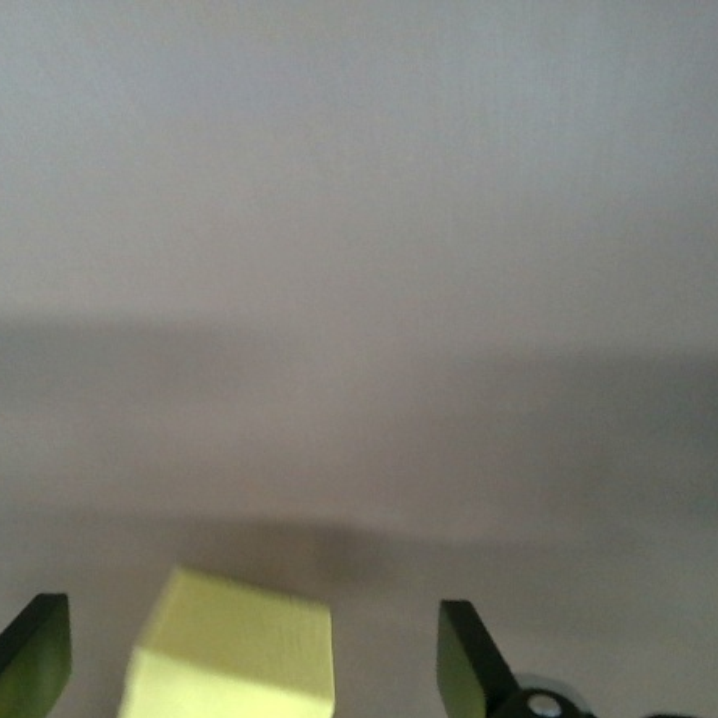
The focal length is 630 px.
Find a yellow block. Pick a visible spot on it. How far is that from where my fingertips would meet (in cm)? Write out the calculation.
Where the fingertips would meet: pixel (255, 632), depth: about 16.4 cm
Yellow block: pixel (230, 670), depth: about 18.2 cm
Forward = object depth - fingertip depth = 18.2 - 16.4 = 1.8 cm
Right of the fingertips: about -0.8 cm
Down from the fingertips: about 1.8 cm
Straight-line distance = sqrt(forward^2 + right^2 + down^2) = sqrt(1.8^2 + (-0.8)^2 + 1.8^2) = 2.7 cm
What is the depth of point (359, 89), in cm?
18.9
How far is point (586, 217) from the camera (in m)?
0.196
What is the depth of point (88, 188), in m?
0.200
